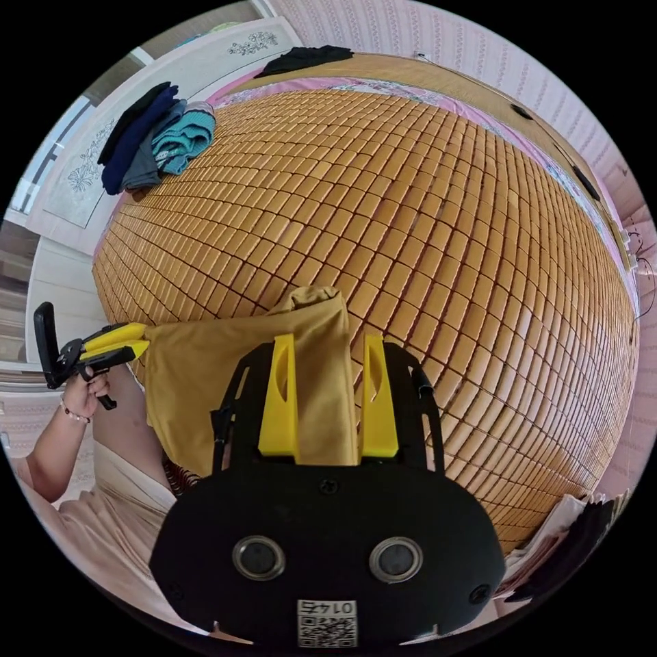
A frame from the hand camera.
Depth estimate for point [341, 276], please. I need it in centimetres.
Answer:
It's 23.2 cm away.
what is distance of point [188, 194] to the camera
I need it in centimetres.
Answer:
I'd say 30.4 cm.
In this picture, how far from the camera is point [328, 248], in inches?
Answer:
Looks like 9.4 in.
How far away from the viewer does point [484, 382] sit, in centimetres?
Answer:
The camera is 18.9 cm from point [484, 382].
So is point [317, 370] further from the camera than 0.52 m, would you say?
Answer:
no
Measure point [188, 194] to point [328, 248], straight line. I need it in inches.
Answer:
roughly 15.9 in
